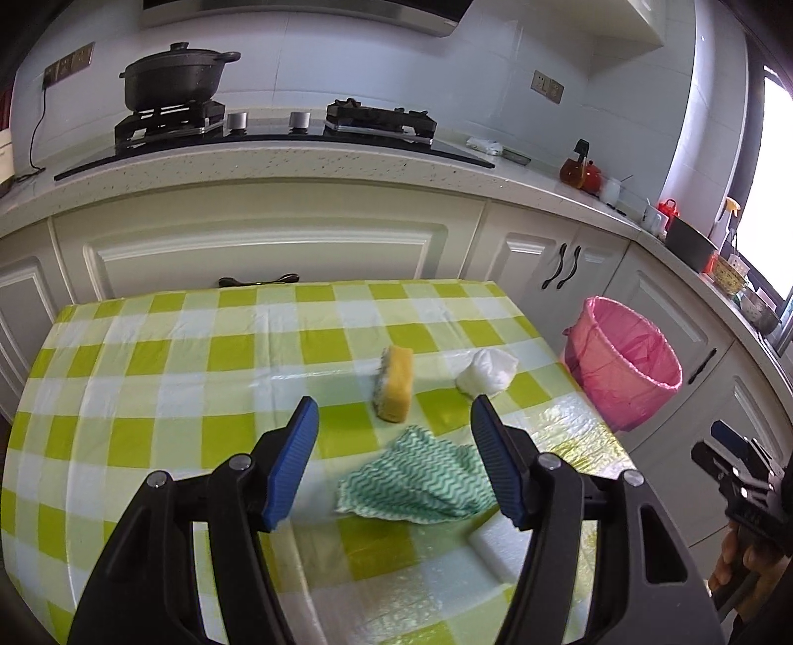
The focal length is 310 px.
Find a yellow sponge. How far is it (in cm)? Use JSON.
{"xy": [397, 379], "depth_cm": 27.7}
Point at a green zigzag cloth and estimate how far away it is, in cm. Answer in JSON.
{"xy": [419, 478], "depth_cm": 21.6}
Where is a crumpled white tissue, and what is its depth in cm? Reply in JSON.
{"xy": [486, 371], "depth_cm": 30.6}
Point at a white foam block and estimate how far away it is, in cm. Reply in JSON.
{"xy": [500, 548], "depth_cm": 17.1}
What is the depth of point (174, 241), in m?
0.347
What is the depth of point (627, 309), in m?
0.489
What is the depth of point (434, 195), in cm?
44.1
